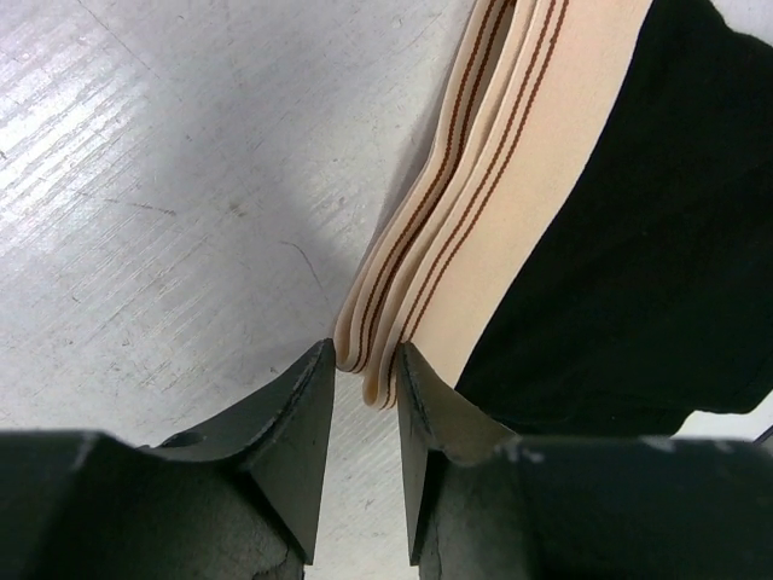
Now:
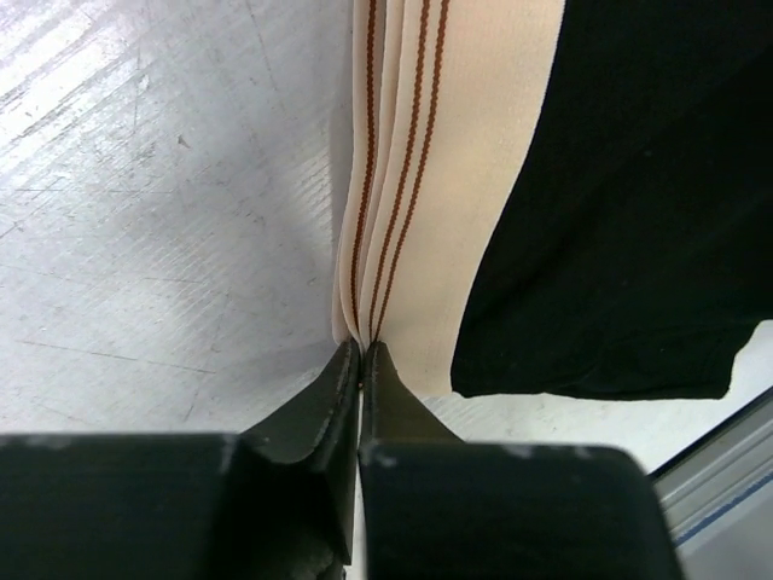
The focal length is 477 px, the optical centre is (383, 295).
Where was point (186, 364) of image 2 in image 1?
hidden
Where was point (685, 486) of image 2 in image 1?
hidden
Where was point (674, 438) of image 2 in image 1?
hidden
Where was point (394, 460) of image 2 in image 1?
on the gripper
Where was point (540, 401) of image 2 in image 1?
hidden
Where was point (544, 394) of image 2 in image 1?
hidden
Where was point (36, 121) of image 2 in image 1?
[178, 378]
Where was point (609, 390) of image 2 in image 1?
hidden
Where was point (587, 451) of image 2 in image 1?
on the gripper
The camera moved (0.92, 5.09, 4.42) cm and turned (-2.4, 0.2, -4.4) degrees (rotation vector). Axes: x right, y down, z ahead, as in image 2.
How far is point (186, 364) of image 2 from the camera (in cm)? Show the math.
Same point in image 1: hidden, so can't triangulate
Depth by eye ≈ 13.7 cm
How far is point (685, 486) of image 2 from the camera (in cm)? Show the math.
Same point in image 1: hidden, so can't triangulate
Depth by eye ≈ 28.5 cm
